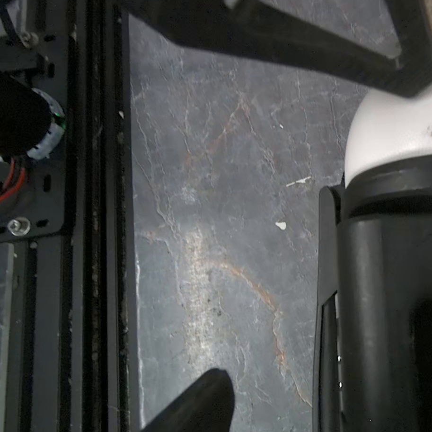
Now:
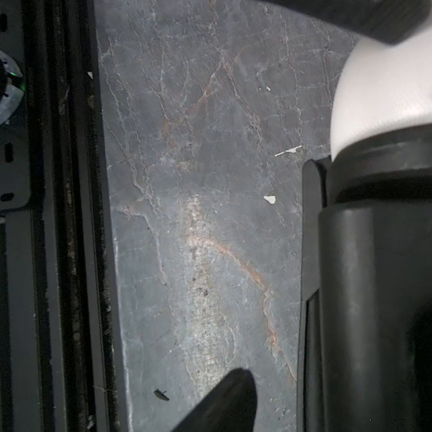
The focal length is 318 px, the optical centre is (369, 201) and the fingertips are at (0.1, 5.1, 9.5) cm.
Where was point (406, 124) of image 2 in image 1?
[405, 156]
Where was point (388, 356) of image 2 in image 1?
[393, 335]
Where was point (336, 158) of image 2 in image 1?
[350, 183]
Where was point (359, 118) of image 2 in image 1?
[369, 151]
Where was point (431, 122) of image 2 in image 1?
[424, 155]
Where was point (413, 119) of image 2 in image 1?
[410, 153]
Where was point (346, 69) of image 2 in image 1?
[359, 112]
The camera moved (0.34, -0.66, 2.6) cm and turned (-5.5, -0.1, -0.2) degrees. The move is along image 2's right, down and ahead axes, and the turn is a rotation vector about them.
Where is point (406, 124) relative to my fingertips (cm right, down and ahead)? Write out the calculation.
Match in image 1: (405, 156)
Lens distortion: small
Without the rotation = (405, 156) rotated by (5.5, 0.1, 0.2) degrees = (406, 124)
Shift in x = 406 - 406 = 0 px, too small to triangulate
Depth by eye: about 8.1 cm
Right of the camera: about 0.9 cm
Down from the camera: about -1.8 cm
From the fingertips = (right, down, depth) - fingertips = (0.9, -1.8, 8.1) - (0.1, 5.1, 9.5) = (0.8, -6.9, -1.4) cm
Between the fingers? no
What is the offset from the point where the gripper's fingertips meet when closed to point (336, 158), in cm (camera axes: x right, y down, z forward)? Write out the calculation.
Match in image 1: (350, 183)
Lens distortion: small, but non-square pixels can throw off triangulation
Depth by eye: about 8.9 cm
Right of the camera = (x - centre x) * depth / focal length = (336 - 369) * 8.9 / 318 = -0.9 cm
Down from the camera = (y - centre y) * depth / focal length = (158 - 201) * 8.9 / 318 = -1.2 cm
From the fingertips = (right, down, depth) - fingertips = (-0.9, -1.2, 8.9) - (0.1, 5.1, 9.5) = (-1.0, -6.3, -0.6) cm
Between the fingers? no
